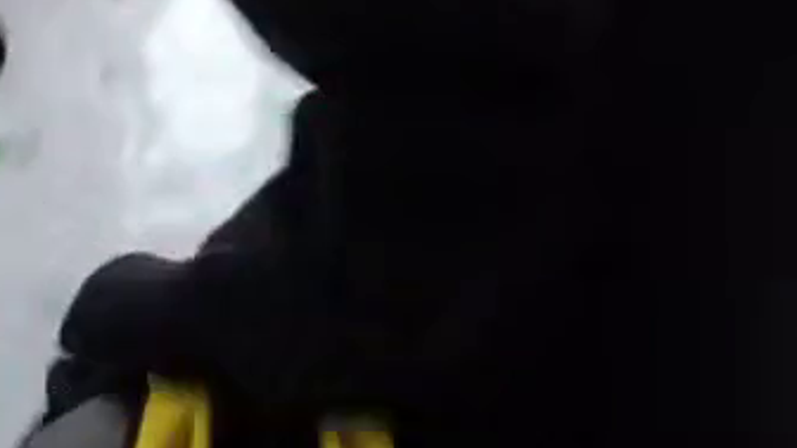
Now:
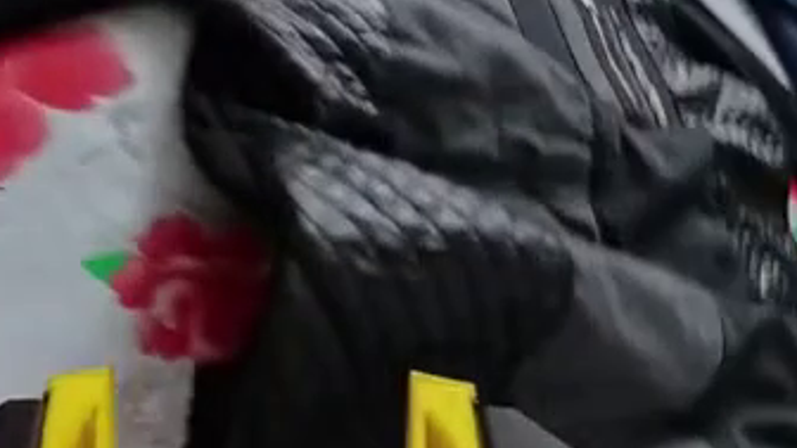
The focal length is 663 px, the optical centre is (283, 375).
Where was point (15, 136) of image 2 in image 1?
out of view
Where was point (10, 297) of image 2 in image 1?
out of view
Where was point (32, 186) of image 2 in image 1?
out of view
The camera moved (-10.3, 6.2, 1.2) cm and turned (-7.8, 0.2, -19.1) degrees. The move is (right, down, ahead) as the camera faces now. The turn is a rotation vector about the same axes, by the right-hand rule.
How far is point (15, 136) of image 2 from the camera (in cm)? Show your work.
Same point in image 1: out of view, so can't triangulate
Estimated depth ≈ 27.7 cm
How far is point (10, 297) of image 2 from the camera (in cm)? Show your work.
Same point in image 1: out of view, so can't triangulate
Estimated depth ≈ 25.6 cm
